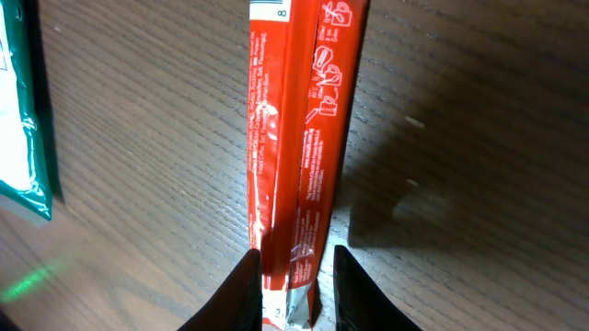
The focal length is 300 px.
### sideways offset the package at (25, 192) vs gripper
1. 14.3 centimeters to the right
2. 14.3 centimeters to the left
2

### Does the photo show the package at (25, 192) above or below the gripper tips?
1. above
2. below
1

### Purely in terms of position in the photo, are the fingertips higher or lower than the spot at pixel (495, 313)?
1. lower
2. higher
2

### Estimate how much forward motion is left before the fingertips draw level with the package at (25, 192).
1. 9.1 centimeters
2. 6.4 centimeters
2

